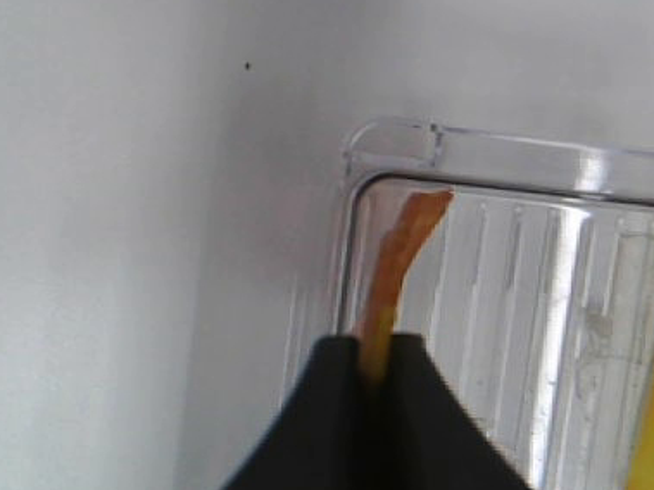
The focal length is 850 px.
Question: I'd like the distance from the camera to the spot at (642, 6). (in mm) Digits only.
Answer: 240

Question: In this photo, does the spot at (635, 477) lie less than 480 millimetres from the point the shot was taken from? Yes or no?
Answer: yes

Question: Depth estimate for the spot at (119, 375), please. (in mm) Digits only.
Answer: 233

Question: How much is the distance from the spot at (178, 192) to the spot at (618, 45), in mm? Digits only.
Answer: 132

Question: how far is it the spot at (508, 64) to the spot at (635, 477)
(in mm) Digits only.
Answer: 129

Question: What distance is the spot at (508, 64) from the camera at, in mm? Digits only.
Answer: 236

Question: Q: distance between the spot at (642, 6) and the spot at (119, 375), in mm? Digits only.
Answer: 179

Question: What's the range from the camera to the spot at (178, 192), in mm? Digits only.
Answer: 226

